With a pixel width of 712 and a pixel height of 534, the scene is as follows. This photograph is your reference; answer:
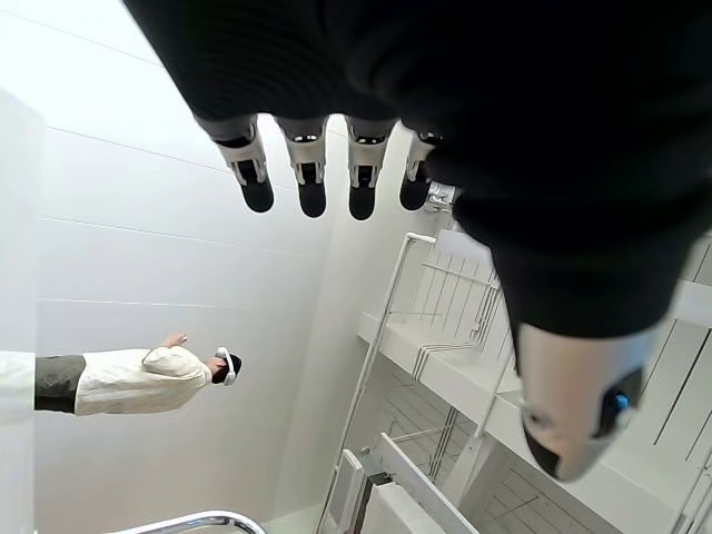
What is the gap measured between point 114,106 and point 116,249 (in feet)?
2.414

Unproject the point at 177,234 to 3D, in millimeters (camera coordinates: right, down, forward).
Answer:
(-1089, -324, 2028)

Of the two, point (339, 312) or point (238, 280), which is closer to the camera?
point (238, 280)

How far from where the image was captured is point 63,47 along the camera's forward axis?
157.1 cm

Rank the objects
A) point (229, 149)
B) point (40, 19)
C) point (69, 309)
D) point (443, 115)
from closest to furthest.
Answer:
point (443, 115), point (229, 149), point (40, 19), point (69, 309)

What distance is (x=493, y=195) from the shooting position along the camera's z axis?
0.050 metres

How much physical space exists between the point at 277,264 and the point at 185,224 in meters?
0.605

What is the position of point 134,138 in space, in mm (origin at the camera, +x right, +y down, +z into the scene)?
(-1198, -790, 1804)

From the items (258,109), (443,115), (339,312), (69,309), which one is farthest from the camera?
(339,312)

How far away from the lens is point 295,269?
244.2cm

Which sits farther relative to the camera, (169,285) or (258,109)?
(169,285)

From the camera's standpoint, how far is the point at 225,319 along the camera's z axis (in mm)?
2318

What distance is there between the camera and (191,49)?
0.060 meters

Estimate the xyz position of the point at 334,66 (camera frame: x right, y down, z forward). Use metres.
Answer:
(-0.005, -0.039, 0.061)

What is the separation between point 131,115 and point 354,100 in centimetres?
224.6

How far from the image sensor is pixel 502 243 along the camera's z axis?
2.14 inches

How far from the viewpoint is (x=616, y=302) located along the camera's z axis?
0.172 feet

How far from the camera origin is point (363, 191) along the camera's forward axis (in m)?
0.180

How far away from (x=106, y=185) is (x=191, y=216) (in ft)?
1.389

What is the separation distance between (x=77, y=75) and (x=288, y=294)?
1595 mm

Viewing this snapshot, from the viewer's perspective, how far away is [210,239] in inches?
83.54

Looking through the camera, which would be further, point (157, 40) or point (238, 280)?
point (238, 280)
